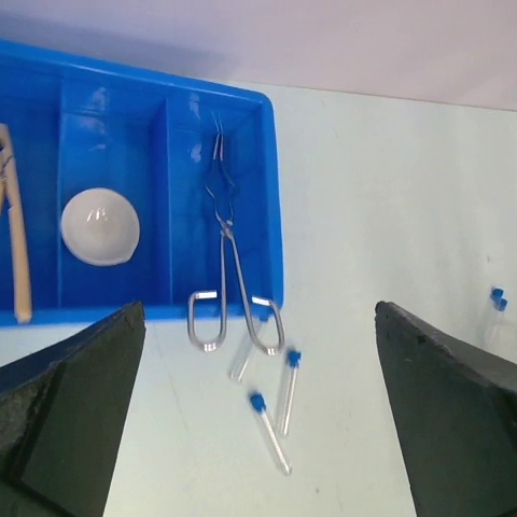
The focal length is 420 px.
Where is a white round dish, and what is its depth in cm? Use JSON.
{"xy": [100, 225], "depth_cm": 35.6}
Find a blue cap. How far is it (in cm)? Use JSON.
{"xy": [255, 397], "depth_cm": 41.9}
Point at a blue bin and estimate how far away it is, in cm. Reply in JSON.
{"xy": [93, 123], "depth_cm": 37.4}
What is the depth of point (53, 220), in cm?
35.3
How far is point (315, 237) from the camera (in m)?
0.482
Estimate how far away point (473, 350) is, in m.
0.097
